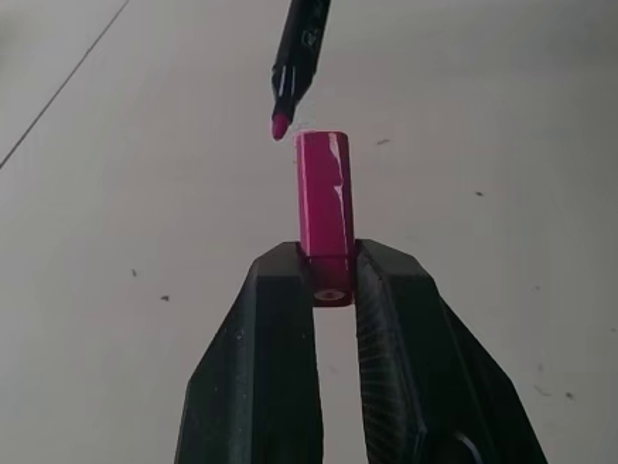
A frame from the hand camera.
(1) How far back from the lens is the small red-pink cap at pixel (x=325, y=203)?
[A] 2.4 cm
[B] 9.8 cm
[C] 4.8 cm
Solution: [B]
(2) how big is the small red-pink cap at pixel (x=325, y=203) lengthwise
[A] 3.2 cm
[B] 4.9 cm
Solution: [A]
